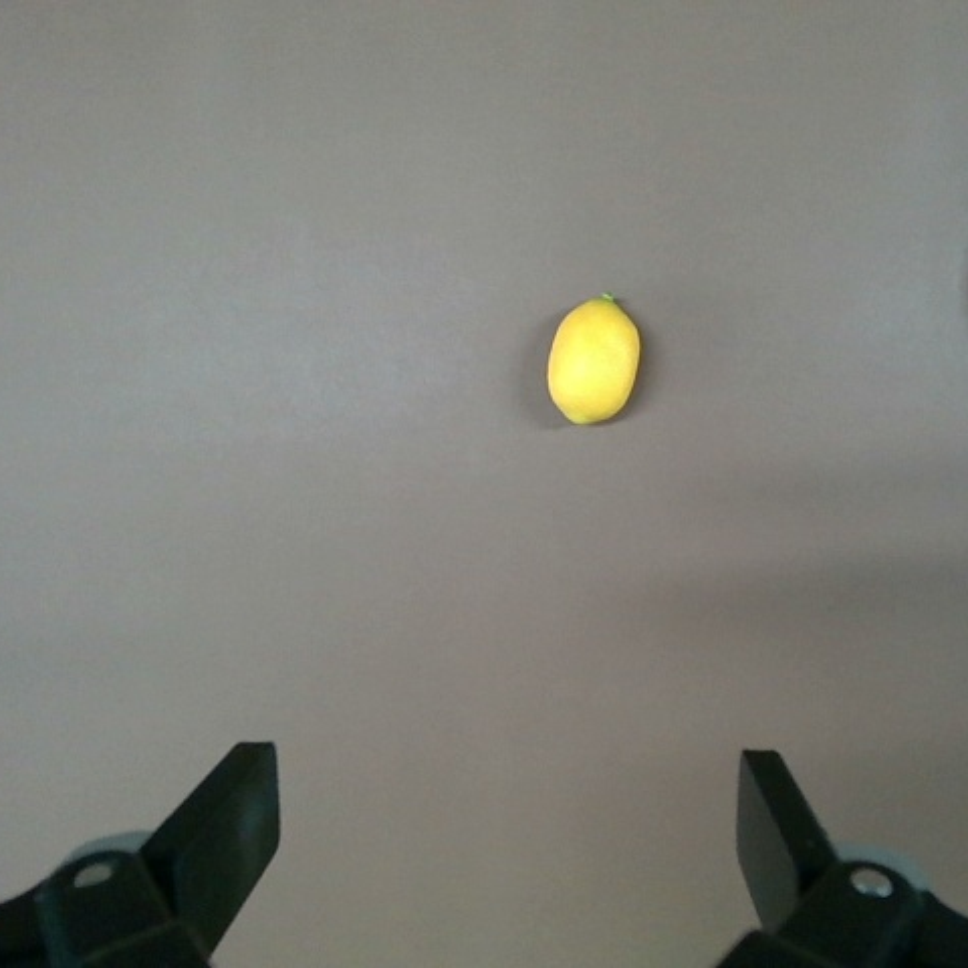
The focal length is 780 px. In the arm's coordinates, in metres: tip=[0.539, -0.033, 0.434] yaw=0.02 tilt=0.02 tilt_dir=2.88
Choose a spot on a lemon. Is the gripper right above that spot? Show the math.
Lemon: at (595, 351)
Spot straight below the gripper: (558, 527)
Error right in the picture ≈ 0.029 m
Error up in the picture ≈ 0.125 m
Picture right, in the arm's axes = (cos(yaw), sin(yaw)) = (cos(0.02), sin(0.02)) = (1.000, 0.020)
Picture up, in the arm's axes = (-sin(yaw), cos(yaw)) = (-0.020, 1.000)
Move = error right × picture right + error up × picture up = 0.029 × (1.000, 0.020) + 0.125 × (-0.020, 1.000) = (0.027, 0.126) m
Goal = tip + move = (0.539, -0.033) + (0.027, 0.126) = (0.566, 0.093) m
Length of the move = √(0.027² + 0.126²) = 0.129 m
Lined up (within 0.02 m)? 0.129 ≥ 0.02, so no
